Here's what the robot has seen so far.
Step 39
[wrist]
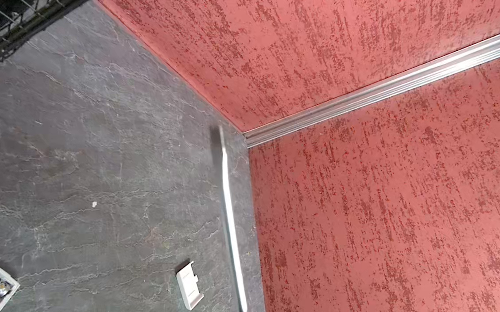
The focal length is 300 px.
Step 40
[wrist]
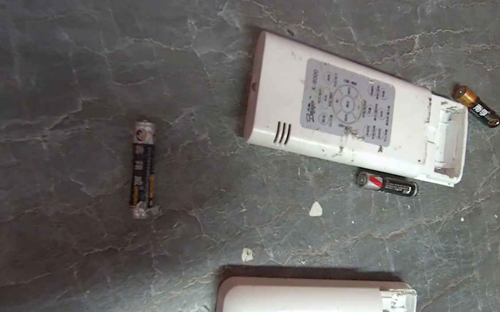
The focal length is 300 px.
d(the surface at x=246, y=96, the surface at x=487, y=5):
21.7 cm.
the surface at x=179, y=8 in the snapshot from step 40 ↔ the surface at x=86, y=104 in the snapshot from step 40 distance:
6.4 cm.
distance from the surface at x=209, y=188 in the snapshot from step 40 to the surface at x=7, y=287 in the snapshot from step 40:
9.4 cm.
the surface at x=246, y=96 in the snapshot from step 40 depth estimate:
16.6 cm.
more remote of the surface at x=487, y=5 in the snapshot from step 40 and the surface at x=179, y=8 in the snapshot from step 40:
The surface at x=487, y=5 in the snapshot from step 40.
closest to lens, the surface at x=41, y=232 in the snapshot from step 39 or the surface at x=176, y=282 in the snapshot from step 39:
The surface at x=41, y=232 in the snapshot from step 39.
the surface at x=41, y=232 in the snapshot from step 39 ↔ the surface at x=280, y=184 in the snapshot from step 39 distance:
59.7 cm.
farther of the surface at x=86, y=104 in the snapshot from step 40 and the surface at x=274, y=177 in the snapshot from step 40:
The surface at x=274, y=177 in the snapshot from step 40.
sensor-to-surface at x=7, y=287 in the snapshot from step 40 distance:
12.7 cm.
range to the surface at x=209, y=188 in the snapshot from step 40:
15.7 cm.
